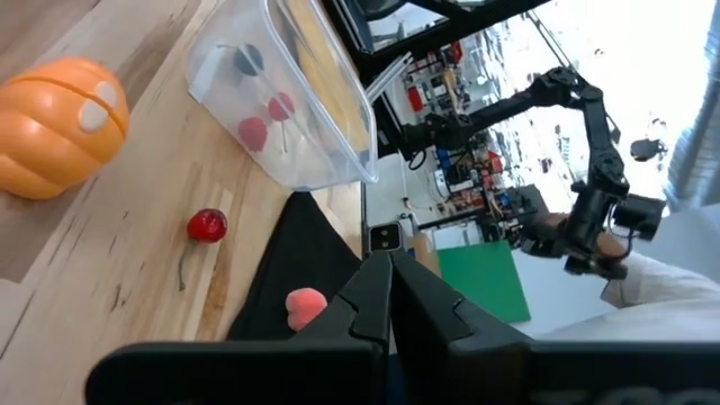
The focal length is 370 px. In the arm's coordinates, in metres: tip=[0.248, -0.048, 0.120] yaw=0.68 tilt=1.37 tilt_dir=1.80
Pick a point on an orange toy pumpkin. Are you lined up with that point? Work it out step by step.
Orange toy pumpkin: at (63, 105)
Where the gripper would land if it went straight down: (88, 345)
Error right in the picture ≈ -0.068 m
Error up in the picture ≈ 0.068 m
Picture right, in the arm's axes = (cos(yaw), sin(yaw)) = (cos(0.68), sin(0.68)) = (0.778, 0.629)
Picture up, in the arm's axes = (-sin(yaw), cos(yaw)) = (-0.629, 0.778)
Move = error right × picture right + error up × picture up = -0.068 × (0.778, 0.629) + 0.068 × (-0.629, 0.778) = (-0.096, 0.010) m
Goal = tip + move = (0.248, -0.048) + (-0.096, 0.010) = (0.152, -0.038) m
Distance to move = √((-0.096)² + 0.010²) = 0.097 m
Lined up (within 0.02 m)? 0.097 ≥ 0.02, so no
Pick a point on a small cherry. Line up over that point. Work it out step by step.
Small cherry: at (251, 127)
Where the gripper would land if it went straight down: (88, 345)
Error right in the picture ≈ 0.024 m
Error up in the picture ≈ 0.172 m
Picture right, in the arm's axes = (cos(yaw), sin(yaw)) = (cos(0.68), sin(0.68)) = (0.778, 0.629)
Picture up, in the arm's axes = (-sin(yaw), cos(yaw)) = (-0.629, 0.778)
Move = error right × picture right + error up × picture up = 0.024 × (0.778, 0.629) + 0.172 × (-0.629, 0.778) = (-0.090, 0.149) m
Goal = tip + move = (0.248, -0.048) + (-0.090, 0.149) = (0.158, 0.101) m
Distance to move = √((-0.090)² + 0.149²) = 0.174 m
Already lined up (within 0.02 m)? 0.174 ≥ 0.02, so no
